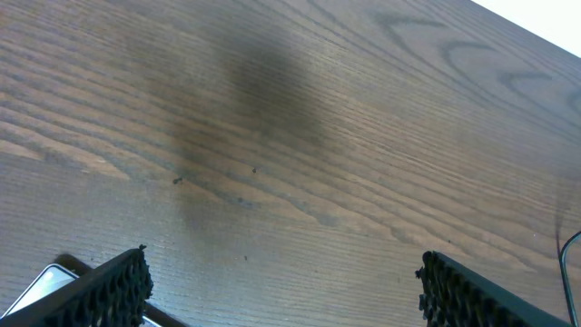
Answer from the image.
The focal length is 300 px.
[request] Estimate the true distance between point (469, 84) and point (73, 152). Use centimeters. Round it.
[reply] ~43 cm
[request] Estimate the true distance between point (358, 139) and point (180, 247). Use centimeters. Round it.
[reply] ~19 cm
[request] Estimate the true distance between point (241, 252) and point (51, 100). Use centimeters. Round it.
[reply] ~19 cm
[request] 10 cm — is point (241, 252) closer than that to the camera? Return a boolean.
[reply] False
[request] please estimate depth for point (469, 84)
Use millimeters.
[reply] Roughly 376 mm from the viewpoint.
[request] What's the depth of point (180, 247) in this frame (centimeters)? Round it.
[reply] 23 cm, roughly.
